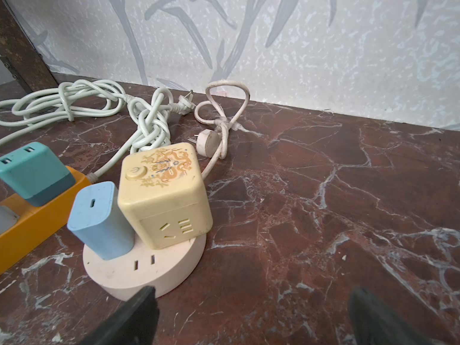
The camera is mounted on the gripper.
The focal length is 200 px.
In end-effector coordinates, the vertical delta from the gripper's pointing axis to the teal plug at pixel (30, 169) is 0.012 metres up.
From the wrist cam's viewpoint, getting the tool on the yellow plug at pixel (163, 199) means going up.
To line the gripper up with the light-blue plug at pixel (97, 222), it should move 0.109 metres left and 0.001 metres up.
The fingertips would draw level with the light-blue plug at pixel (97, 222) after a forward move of 0.050 metres.
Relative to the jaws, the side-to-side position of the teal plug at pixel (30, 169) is 0.210 metres left.
